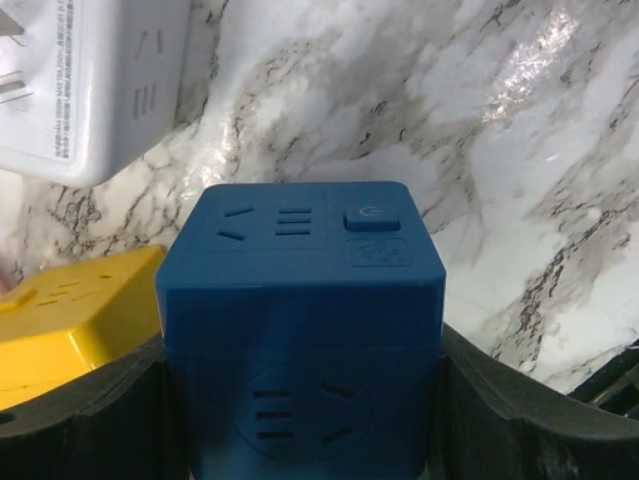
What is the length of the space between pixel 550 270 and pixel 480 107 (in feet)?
0.217

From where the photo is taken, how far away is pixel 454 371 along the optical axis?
0.321 ft

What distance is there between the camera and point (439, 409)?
0.076 metres

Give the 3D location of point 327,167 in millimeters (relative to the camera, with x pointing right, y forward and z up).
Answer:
(3, 172, 25)

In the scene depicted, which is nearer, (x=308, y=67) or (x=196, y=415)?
(x=196, y=415)

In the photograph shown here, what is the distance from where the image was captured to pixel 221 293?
95 mm

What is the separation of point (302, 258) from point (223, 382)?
0.096 ft

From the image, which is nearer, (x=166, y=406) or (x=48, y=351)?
(x=166, y=406)

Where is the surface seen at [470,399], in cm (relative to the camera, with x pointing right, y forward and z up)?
(2.6, 8.2, -2.7)

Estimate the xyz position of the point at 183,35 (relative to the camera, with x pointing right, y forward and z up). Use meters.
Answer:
(-0.041, 0.153, 0.062)

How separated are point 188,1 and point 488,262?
0.132 meters

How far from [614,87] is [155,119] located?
0.141 metres

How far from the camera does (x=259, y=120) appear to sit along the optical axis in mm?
168

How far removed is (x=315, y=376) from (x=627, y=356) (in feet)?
0.503

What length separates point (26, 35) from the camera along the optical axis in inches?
4.19

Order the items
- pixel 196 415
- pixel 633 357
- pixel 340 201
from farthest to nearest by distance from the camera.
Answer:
pixel 633 357
pixel 340 201
pixel 196 415

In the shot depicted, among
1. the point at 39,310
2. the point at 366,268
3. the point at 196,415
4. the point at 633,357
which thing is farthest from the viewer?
the point at 633,357

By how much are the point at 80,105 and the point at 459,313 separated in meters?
0.145

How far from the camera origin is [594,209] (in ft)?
0.551

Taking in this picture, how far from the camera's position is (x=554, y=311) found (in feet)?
0.605

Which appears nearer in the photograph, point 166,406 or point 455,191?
point 166,406

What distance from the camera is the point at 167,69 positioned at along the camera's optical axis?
0.146m

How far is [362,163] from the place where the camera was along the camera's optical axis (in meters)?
0.170
